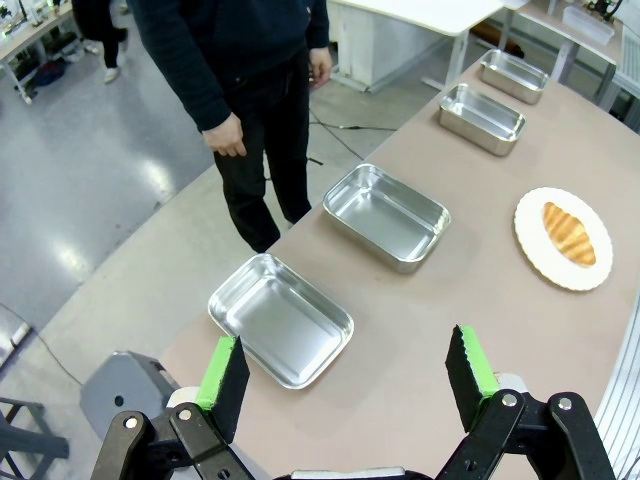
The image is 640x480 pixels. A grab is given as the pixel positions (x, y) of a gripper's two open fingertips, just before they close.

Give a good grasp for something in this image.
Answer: [[291, 299], [302, 269]]

